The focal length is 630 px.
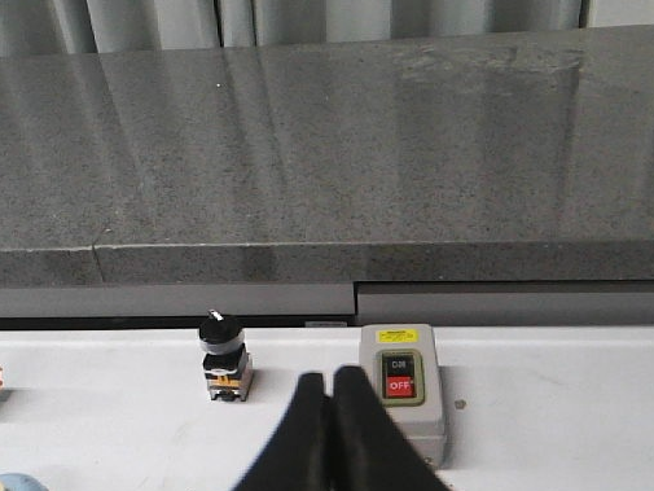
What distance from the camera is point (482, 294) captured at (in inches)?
21.37

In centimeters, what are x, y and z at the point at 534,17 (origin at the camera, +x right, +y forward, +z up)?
(34.0, 104.4, 37.4)

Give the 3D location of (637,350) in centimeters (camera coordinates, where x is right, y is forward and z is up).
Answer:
(25.3, 51.7, -8.5)

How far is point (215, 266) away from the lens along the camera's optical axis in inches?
21.37

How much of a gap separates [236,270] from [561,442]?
0.939 feet

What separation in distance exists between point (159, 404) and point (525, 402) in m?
0.29

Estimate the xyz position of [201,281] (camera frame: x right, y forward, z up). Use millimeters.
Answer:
(-110, 554, -32)

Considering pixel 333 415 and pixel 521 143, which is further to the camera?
pixel 521 143

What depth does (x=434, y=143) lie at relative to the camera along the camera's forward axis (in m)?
0.67

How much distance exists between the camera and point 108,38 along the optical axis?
3.558 ft

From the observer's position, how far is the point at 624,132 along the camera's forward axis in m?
0.65

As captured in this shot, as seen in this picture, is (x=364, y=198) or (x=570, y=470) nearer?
(x=570, y=470)

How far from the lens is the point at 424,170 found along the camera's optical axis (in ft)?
2.02

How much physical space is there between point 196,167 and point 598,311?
41.3 centimetres

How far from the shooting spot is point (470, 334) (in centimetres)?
55.0

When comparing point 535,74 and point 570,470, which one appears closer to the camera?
point 570,470

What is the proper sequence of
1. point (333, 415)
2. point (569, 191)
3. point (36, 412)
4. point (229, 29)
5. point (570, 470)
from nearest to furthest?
point (333, 415), point (570, 470), point (36, 412), point (569, 191), point (229, 29)

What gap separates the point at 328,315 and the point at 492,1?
28.02 inches

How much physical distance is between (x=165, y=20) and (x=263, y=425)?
0.80 metres

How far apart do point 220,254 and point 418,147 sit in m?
0.25

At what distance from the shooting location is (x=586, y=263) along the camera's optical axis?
502 mm

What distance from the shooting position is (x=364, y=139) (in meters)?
0.69

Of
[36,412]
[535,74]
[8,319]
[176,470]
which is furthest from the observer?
[535,74]
